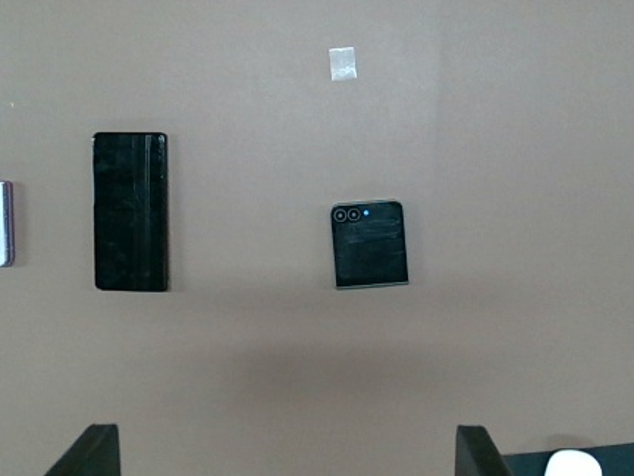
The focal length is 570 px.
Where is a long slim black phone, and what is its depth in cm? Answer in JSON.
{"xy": [129, 159], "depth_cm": 56.0}
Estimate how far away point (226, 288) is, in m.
0.57
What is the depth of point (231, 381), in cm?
58.2
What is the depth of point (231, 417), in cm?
58.5
